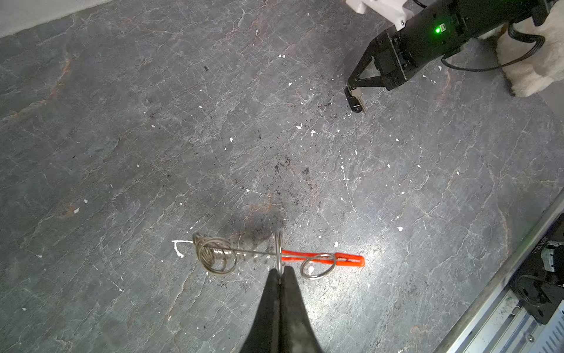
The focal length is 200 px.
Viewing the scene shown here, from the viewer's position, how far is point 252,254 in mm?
278

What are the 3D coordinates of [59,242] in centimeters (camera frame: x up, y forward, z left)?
(-8.9, 24.7, 27.9)

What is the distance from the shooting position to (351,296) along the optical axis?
28.5cm

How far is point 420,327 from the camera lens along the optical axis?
0.291 m

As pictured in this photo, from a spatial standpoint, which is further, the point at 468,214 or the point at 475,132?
the point at 475,132

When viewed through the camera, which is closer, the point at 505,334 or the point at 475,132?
the point at 505,334

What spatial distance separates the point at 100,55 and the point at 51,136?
0.131 meters

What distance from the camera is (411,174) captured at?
0.343 metres

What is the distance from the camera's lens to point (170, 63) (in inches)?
12.53

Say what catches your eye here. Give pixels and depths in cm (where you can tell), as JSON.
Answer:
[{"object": "red plastic segment", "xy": [345, 259], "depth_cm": 29.3}, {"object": "keys", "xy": [355, 102], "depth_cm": 35.5}, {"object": "keyring", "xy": [251, 251]}, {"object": "thin white bent wire", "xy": [185, 242]}]

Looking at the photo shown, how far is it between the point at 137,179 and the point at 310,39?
1.193 feet

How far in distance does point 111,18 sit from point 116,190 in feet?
0.869

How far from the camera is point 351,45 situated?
0.383 m

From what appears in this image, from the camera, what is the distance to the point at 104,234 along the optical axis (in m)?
0.256

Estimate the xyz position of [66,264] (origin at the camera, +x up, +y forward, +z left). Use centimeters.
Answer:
(-11.3, 24.4, 26.6)

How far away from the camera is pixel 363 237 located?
306 mm

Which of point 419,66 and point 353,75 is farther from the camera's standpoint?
point 353,75

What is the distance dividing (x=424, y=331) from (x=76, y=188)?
20.60 inches
